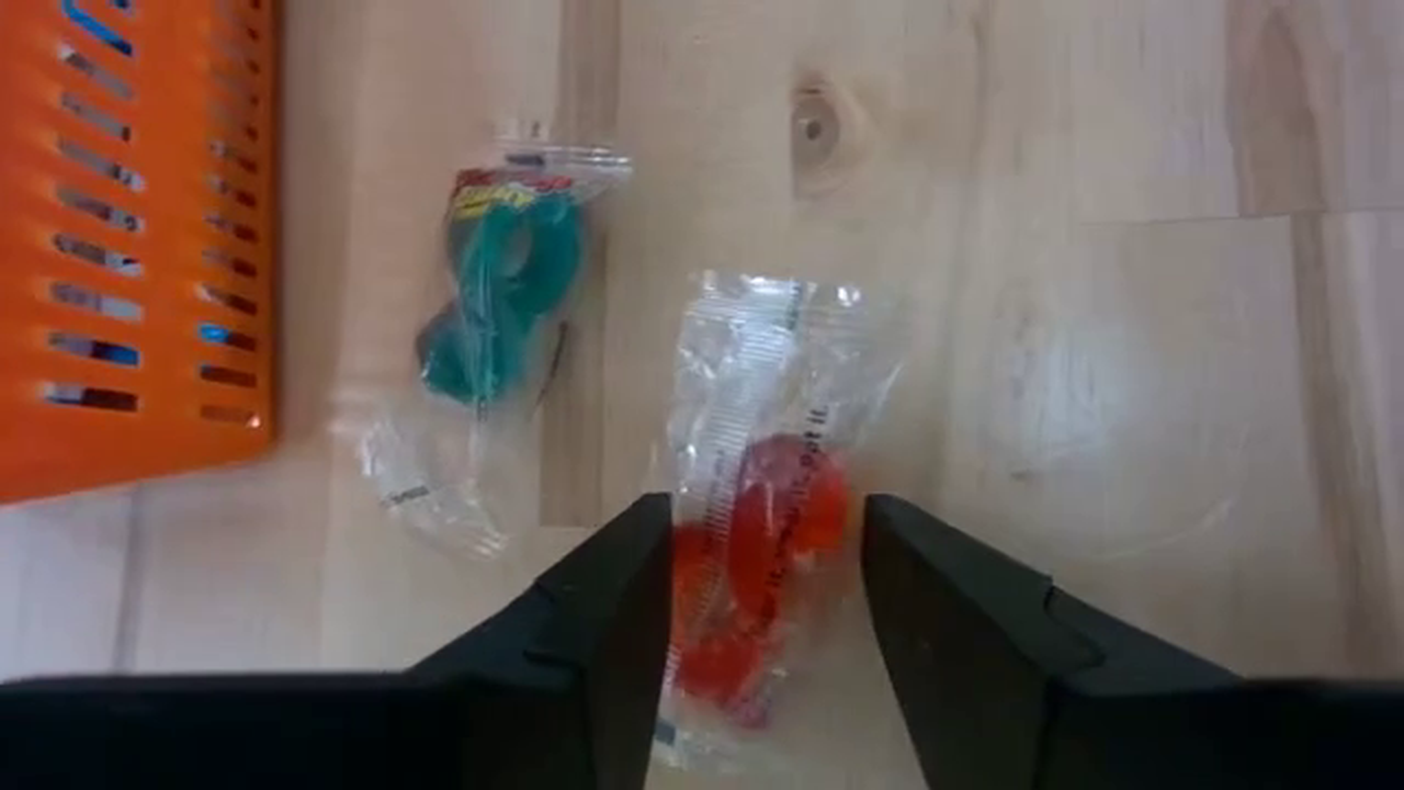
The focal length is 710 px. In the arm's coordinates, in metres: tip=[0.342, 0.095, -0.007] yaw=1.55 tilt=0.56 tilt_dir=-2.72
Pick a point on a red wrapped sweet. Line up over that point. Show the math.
Red wrapped sweet: pixel (755, 516)
Going straight down, the gripper lands at: (774, 525)
Offset right in the image ≈ -0.002 m
Offset up in the image ≈ 0.002 m
Image right, in the arm's axes = (cos(yaw), sin(yaw)) = (cos(1.55), sin(1.55)) = (0.021, 1.000)
Image up, in the arm's axes = (-sin(yaw), cos(yaw)) = (-1.000, 0.021)
Move = offset right * image right + offset up * image up = -0.002 * (0.021, 1.000) + 0.002 * (-1.000, 0.021) = (-0.002, -0.002) m
Goal = tip + move = (0.342, 0.095) + (-0.002, -0.002) = (0.340, 0.093) m
Distance to move = sqrt((-0.002)^2 + (-0.002)^2) = 0.003 m
Lined up before moving (within 0.02 m)? 0.003 < 0.02, so yes
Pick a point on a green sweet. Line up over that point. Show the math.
Green sweet: pixel (503, 277)
Going straight down, the gripper lands at: (774, 525)
Offset right in the image ≈ -0.042 m
Offset up in the image ≈ 0.040 m
Image right, in the arm's axes = (cos(yaw), sin(yaw)) = (cos(1.55), sin(1.55)) = (0.021, 1.000)
Image up, in the arm's axes = (-sin(yaw), cos(yaw)) = (-1.000, 0.021)
Move = offset right * image right + offset up * image up = -0.042 * (0.021, 1.000) + 0.040 * (-1.000, 0.021) = (-0.041, -0.041) m
Goal = tip + move = (0.342, 0.095) + (-0.041, -0.041) = (0.301, 0.054) m
Distance to move = sqrt((-0.041)^2 + (-0.041)^2) = 0.058 m
Lined up before moving (within 0.02 m)? 0.058 >= 0.02, so no
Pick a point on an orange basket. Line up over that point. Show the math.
Orange basket: pixel (132, 220)
Going straight down, the gripper lands at: (774, 525)
Offset right in the image ≈ -0.092 m
Offset up in the image ≈ 0.047 m
Image right, in the arm's axes = (cos(yaw), sin(yaw)) = (cos(1.55), sin(1.55)) = (0.021, 1.000)
Image up, in the arm's axes = (-sin(yaw), cos(yaw)) = (-1.000, 0.021)
Move = offset right * image right + offset up * image up = -0.092 * (0.021, 1.000) + 0.047 * (-1.000, 0.021) = (-0.049, -0.091) m
Goal = tip + move = (0.342, 0.095) + (-0.049, -0.091) = (0.293, 0.004) m
Distance to move = sqrt((-0.049)^2 + (-0.091)^2) = 0.103 m
Lined up before moving (within 0.02 m)? 0.103 >= 0.02, so no
